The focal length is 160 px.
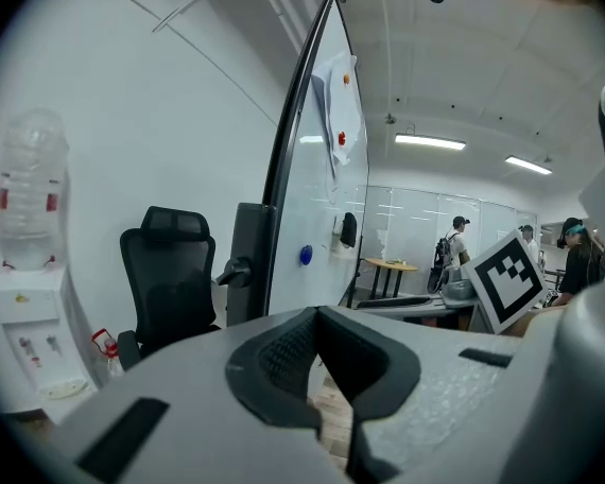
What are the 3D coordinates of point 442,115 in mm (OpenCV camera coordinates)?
(2638, -2382, 1862)

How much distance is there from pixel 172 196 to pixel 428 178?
4.349 metres

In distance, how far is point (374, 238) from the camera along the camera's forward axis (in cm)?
335.6

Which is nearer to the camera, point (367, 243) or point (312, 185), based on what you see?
point (312, 185)

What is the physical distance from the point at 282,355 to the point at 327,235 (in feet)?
0.897

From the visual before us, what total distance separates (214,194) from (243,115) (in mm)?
718

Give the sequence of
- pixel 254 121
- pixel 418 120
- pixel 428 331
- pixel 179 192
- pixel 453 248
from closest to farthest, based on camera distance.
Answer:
pixel 428 331 → pixel 179 192 → pixel 254 121 → pixel 453 248 → pixel 418 120

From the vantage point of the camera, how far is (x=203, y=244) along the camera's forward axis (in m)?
0.850

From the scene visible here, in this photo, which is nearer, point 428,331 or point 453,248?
point 428,331

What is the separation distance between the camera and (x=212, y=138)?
89.2cm

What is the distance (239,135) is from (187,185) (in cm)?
60.0

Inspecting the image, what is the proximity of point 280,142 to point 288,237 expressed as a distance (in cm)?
10.0

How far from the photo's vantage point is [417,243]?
3002mm

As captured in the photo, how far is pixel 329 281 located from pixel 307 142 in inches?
13.59

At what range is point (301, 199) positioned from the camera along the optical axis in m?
0.194

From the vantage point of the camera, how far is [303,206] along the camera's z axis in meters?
0.202

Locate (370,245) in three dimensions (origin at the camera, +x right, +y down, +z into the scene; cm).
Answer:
(151.4, 9.7, 337.7)

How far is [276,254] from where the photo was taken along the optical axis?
165 mm

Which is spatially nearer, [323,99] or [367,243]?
[323,99]

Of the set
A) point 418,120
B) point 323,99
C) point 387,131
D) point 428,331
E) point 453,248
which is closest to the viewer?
point 428,331

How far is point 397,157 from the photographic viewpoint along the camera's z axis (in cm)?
311.7

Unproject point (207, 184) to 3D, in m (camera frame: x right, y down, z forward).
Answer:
(-0.641, -0.377, 0.955)

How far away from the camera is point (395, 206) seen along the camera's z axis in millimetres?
3190
